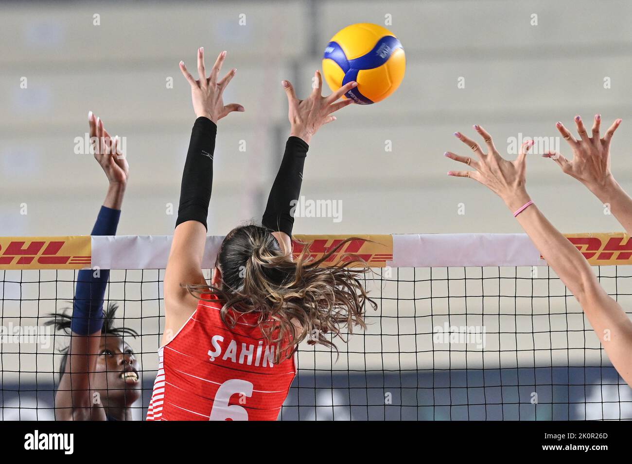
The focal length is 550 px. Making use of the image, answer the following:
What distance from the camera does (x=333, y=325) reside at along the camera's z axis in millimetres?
1871

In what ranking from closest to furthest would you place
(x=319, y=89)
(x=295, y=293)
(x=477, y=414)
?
1. (x=295, y=293)
2. (x=319, y=89)
3. (x=477, y=414)

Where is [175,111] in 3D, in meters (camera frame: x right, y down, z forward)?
(-1.87, -1.61, 7.34)

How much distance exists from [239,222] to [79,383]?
4.43 m

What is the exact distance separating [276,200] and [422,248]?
2.87ft

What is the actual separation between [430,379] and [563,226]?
2620 millimetres

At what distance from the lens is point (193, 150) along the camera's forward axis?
7.07 ft

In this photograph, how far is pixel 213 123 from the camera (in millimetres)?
2252

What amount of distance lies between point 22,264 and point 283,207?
1374mm

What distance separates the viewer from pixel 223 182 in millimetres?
7246

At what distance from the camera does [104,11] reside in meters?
7.32

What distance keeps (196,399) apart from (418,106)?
6.18 meters

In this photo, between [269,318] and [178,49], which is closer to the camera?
[269,318]

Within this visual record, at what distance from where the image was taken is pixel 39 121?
7355mm

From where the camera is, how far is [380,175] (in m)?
7.22

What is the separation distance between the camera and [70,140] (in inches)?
289

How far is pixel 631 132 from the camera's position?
7.20 metres

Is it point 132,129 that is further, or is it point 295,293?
point 132,129

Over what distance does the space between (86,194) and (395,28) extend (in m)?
4.65

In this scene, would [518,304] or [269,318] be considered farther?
[518,304]

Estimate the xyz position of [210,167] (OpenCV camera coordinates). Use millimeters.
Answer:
(-413, -253, 2164)

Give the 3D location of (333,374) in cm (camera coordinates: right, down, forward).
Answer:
(22, 184, 711)

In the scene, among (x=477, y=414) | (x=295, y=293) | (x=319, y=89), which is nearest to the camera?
(x=295, y=293)
